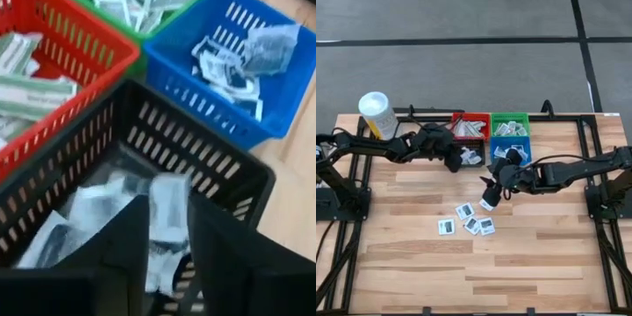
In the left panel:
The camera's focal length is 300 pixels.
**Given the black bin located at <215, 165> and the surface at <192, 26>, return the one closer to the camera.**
The black bin located at <215, 165>

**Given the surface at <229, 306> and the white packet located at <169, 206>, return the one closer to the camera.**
The surface at <229, 306>

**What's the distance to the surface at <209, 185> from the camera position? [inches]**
Around 8.1 inches

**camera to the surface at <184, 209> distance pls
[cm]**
Around 20.0 centimeters

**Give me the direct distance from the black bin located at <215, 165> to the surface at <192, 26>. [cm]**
Around 14.5 centimeters

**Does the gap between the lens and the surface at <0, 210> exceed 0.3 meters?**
No

